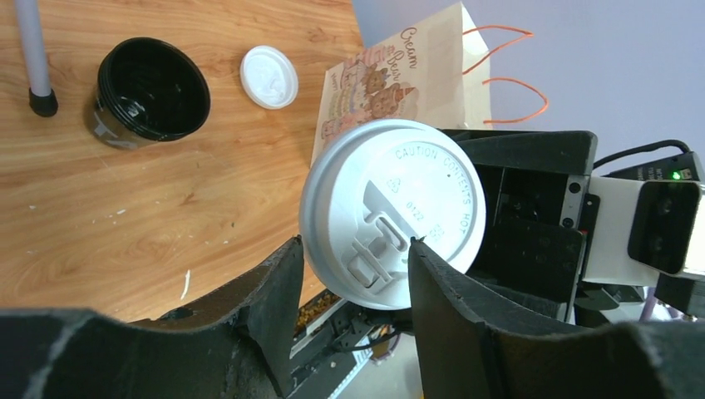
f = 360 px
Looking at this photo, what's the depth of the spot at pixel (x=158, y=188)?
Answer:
408 millimetres
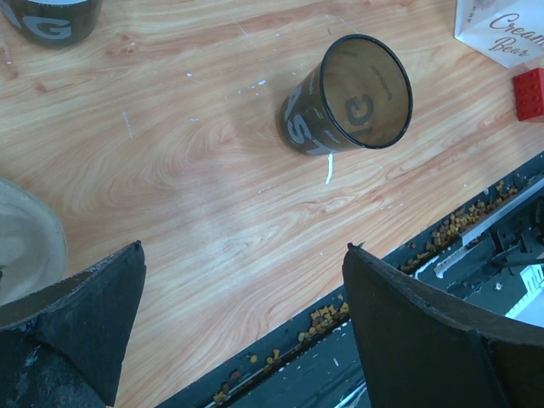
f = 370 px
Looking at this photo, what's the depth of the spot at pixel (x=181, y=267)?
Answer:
297 millimetres
